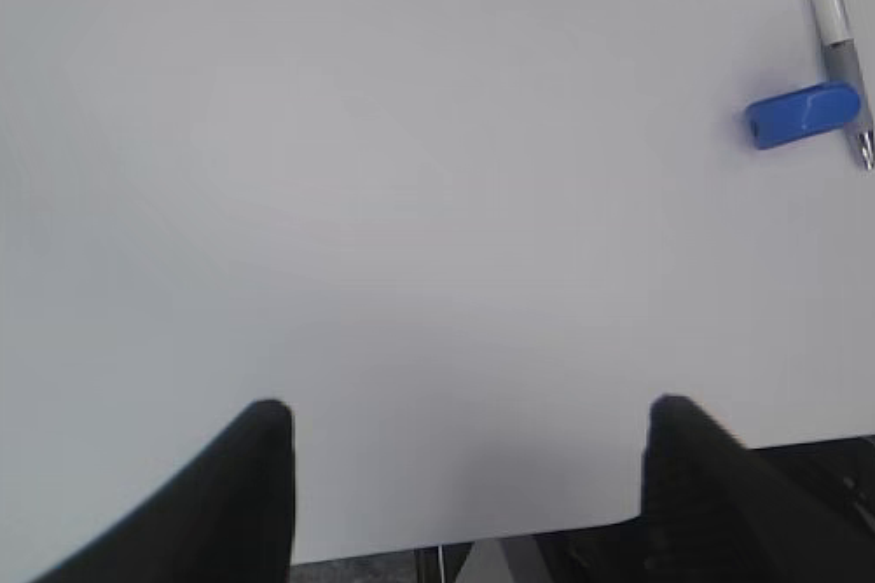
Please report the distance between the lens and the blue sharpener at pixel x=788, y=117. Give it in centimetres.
34.2 centimeters
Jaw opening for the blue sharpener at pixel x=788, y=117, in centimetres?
1.8 centimeters
